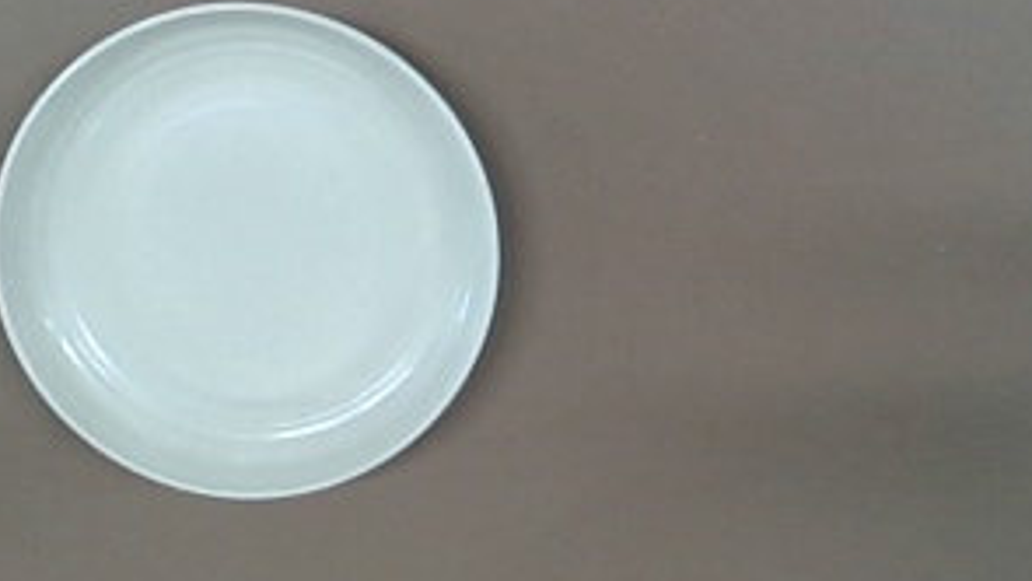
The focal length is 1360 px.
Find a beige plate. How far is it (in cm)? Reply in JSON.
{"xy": [246, 253], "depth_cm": 54.8}
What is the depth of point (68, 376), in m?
0.550
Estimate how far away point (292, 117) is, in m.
0.536
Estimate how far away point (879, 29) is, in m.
0.532
